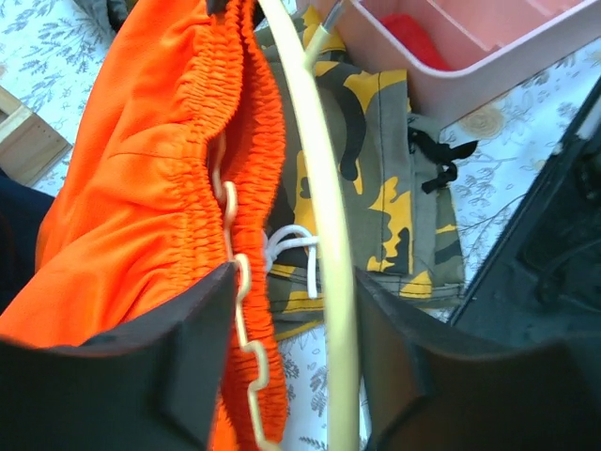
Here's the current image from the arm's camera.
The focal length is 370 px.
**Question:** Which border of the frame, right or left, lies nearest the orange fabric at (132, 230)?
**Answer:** left

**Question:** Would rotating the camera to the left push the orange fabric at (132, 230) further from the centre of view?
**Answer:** no

